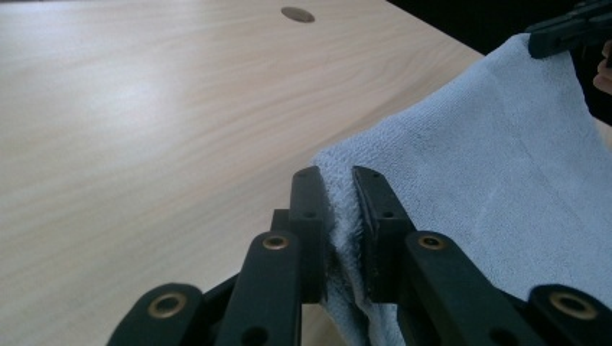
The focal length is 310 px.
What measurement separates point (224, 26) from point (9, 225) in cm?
28.9

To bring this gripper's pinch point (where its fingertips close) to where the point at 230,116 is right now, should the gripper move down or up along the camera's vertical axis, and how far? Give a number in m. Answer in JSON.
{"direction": "up", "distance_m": 0.055}

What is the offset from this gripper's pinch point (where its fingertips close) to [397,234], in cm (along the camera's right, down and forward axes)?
(1.3, 0.7, -3.7)

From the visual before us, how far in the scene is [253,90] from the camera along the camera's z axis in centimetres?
29.4

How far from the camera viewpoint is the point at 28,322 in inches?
5.47

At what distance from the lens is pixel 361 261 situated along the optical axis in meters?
0.090

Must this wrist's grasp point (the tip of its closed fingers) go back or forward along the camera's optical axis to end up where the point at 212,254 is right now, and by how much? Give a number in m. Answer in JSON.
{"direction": "forward", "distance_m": 0.066}

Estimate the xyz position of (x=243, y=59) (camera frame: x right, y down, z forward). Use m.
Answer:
(-0.066, -0.118, 0.325)

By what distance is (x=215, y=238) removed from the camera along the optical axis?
18.7cm

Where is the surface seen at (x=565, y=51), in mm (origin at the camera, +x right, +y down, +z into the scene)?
(229, -108, 275)

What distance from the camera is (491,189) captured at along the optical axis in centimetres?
23.6

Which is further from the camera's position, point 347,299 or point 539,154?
point 539,154

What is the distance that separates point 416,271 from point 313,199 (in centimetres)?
3.4

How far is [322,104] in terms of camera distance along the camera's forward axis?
30.7 centimetres

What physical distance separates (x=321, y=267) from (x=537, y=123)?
0.298m

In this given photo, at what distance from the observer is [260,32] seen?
14.79 inches

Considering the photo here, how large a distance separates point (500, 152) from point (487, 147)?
1.8cm

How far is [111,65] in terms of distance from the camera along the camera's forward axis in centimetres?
26.7

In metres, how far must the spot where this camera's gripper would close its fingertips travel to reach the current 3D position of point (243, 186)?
0.116

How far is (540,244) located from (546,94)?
149mm

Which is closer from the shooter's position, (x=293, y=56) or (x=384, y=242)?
(x=384, y=242)

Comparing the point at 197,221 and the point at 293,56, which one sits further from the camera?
the point at 293,56

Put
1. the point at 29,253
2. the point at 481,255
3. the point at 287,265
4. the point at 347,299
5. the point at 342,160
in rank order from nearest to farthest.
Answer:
the point at 287,265 < the point at 347,299 < the point at 342,160 < the point at 29,253 < the point at 481,255

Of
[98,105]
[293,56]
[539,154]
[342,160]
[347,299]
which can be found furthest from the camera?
[293,56]

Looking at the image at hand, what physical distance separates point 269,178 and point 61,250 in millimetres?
126

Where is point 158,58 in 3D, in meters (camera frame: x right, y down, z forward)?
(-0.138, -0.107, 0.290)

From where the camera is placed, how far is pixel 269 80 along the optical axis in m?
0.313
